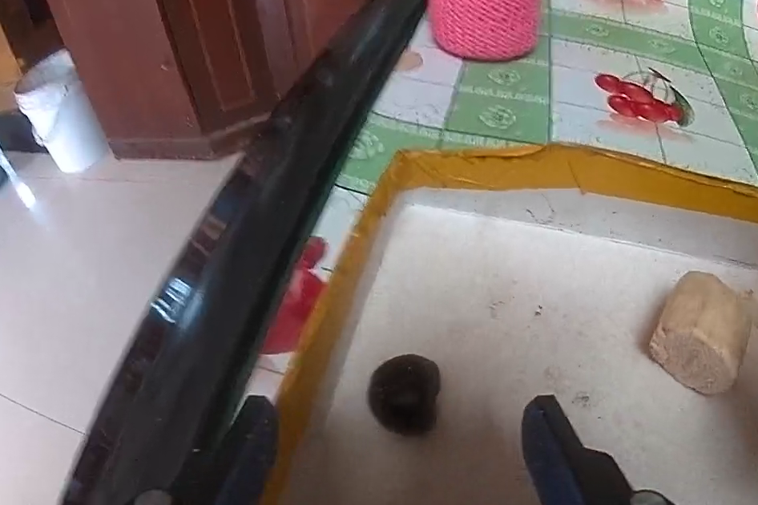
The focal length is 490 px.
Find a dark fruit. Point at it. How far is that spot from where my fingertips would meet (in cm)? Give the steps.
Where the fingertips would meet: at (396, 405), depth ≈ 13.1 cm
Dark fruit: at (403, 391), depth ≈ 14.8 cm
Forward = object depth − fingertip depth = 14.8 − 13.1 = 1.7 cm
Right of the fingertips ≈ 0.2 cm
Down from the fingertips ≈ 0.0 cm
Total distance = √(forward² + right² + down²) = √(1.7² + 0.2² + 0.0²) = 1.7 cm
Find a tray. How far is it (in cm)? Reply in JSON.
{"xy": [566, 172], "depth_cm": 18.2}
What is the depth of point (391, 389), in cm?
14.9
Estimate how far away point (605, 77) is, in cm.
29.0
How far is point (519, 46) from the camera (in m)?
0.291
